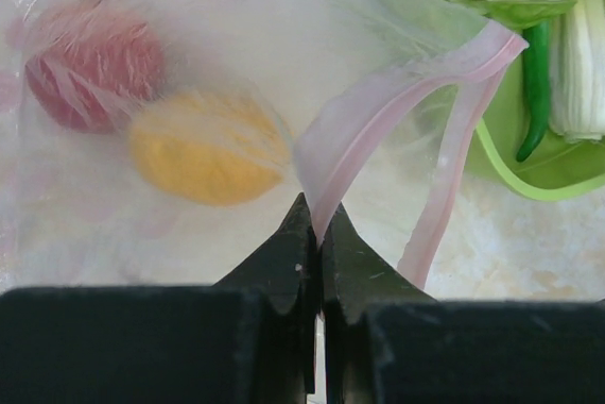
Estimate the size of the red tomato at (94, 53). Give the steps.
Actual size ≈ 8.8 cm
Edge pixels: (94, 1), (94, 132)
Apparent size = 132 - 1 = 131 px
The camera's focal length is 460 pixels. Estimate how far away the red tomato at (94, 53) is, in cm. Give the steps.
Distance = focal length · actual size / apparent size = 460 · 8.8 / 131 = 30.9 cm
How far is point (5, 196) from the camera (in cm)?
27.2
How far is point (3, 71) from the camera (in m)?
0.280
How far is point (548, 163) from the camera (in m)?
0.406
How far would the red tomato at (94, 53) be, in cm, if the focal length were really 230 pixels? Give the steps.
Distance = focal length · actual size / apparent size = 230 · 8.8 / 131 = 15.5 cm
